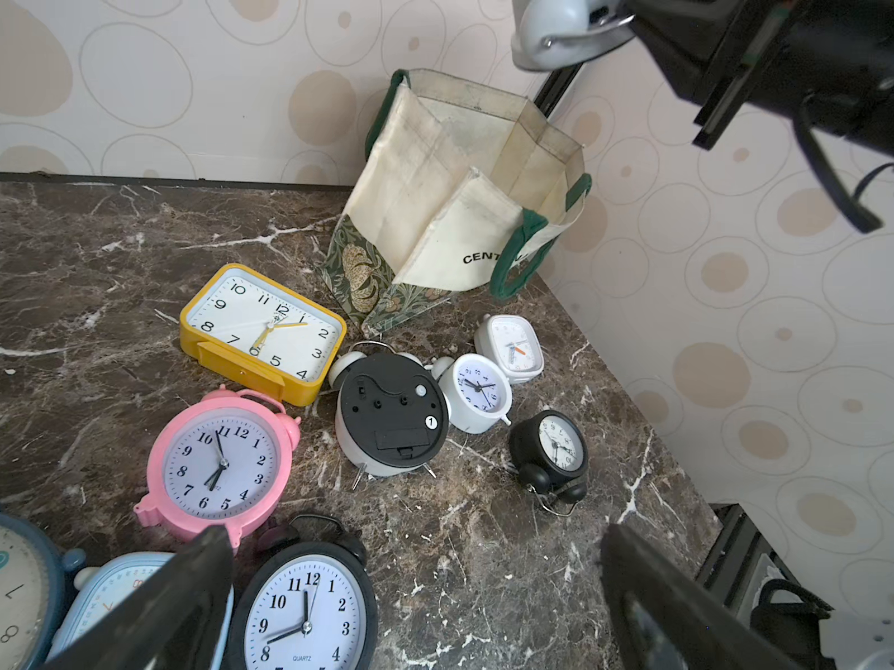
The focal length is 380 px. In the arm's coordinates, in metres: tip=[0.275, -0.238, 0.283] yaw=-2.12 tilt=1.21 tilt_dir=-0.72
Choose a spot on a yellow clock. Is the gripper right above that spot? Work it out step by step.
Yellow clock: pixel (259, 333)
Going straight down, the gripper lands at: (272, 628)
Error right in the picture: about -0.069 m
Error up in the picture: about 0.228 m
Picture right, in the arm's axes = (cos(yaw), sin(yaw)) = (cos(-2.12), sin(-2.12)) = (-0.522, -0.853)
Picture up, in the arm's axes = (-sin(yaw), cos(yaw)) = (0.853, -0.522)
Move = error right * picture right + error up * picture up = -0.069 * (-0.522, -0.853) + 0.228 * (0.853, -0.522) = (0.231, -0.060) m
New position = tip + move = (0.275, -0.238) + (0.231, -0.060) = (0.506, -0.298) m
Distance to move = sqrt(0.231^2 + (-0.060)^2) = 0.239 m
Lined up (within 0.02 m)? 0.239 >= 0.02, so no
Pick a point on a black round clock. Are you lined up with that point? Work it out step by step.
Black round clock: pixel (550, 450)
Going straight down, the gripper lands at: (272, 628)
Error right in the picture: about 0.277 m
Error up in the picture: about 0.167 m
Picture right, in the arm's axes = (cos(yaw), sin(yaw)) = (cos(-2.12), sin(-2.12)) = (-0.522, -0.853)
Picture up, in the arm's axes = (-sin(yaw), cos(yaw)) = (0.853, -0.522)
Move = error right * picture right + error up * picture up = 0.277 * (-0.522, -0.853) + 0.167 * (0.853, -0.522) = (-0.002, -0.323) m
New position = tip + move = (0.275, -0.238) + (-0.002, -0.323) = (0.273, -0.561) m
Distance to move = sqrt((-0.002)^2 + (-0.323)^2) = 0.323 m
Lined up (within 0.02 m)? 0.323 >= 0.02, so no
